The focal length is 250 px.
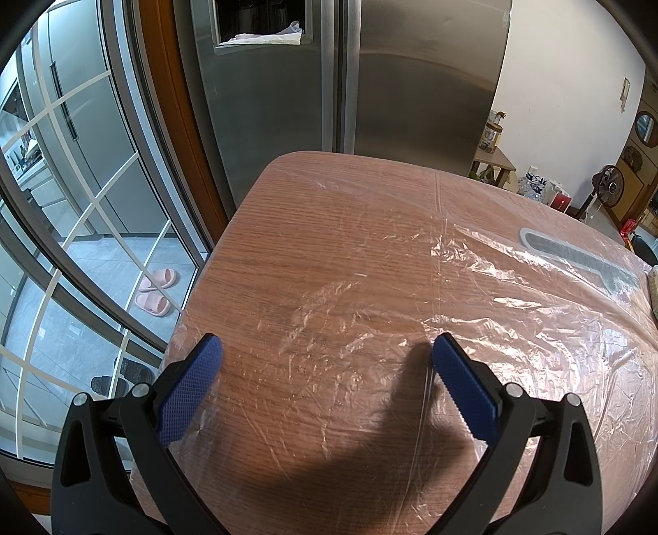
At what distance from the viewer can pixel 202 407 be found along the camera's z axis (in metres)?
0.092

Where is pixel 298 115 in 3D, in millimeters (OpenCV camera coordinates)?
(-76, -425, 600)

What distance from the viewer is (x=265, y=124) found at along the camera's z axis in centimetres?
63.5

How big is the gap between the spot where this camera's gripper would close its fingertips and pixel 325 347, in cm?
2.0

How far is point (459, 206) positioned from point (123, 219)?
61.17 inches

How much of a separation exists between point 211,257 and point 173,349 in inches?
2.33

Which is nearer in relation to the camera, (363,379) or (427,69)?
(363,379)

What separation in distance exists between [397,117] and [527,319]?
645 mm

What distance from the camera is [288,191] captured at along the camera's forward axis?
0.564 feet

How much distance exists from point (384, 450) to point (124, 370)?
1113mm

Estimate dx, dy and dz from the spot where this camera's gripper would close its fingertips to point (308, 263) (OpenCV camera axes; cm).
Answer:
(-0.9, -3.8, 0.6)

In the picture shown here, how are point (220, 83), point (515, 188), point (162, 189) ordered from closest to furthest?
1. point (220, 83)
2. point (162, 189)
3. point (515, 188)

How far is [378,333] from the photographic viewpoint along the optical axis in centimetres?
11.4

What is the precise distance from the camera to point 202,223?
3.179ft

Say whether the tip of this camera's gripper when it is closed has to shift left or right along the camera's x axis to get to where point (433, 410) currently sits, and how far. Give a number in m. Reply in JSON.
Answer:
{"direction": "right", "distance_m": 0.048}

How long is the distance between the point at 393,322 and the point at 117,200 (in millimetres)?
1437

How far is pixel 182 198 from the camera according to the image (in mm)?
834

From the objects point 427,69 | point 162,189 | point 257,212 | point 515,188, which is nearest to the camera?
point 257,212

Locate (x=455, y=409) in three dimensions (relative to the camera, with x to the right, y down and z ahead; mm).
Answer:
(59, 63, 90)

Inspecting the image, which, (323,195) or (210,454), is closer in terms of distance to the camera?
(210,454)

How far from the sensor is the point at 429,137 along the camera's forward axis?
619 mm

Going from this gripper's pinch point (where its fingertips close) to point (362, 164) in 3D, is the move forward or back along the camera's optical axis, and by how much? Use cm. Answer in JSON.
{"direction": "forward", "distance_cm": 6.2}

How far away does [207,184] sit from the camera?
86.1 centimetres

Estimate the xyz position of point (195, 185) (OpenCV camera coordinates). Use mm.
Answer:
(-497, -319, 836)

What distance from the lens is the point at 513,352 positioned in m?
0.103

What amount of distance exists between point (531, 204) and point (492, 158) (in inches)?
45.16

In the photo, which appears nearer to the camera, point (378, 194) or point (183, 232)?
point (378, 194)
